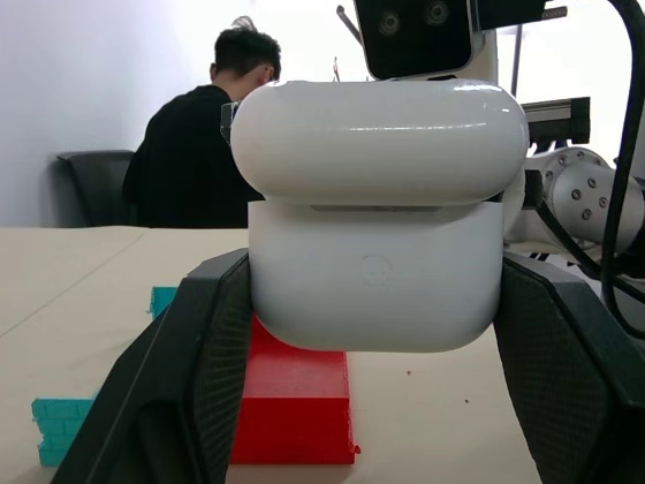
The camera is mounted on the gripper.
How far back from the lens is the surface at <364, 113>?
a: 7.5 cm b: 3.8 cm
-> a
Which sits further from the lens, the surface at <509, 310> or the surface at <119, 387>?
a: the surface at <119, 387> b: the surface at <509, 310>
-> b
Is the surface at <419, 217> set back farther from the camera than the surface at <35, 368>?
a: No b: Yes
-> a
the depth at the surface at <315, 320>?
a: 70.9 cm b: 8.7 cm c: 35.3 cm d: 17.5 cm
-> b
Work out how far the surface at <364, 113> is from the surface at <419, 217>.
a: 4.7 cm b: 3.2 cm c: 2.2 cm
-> c
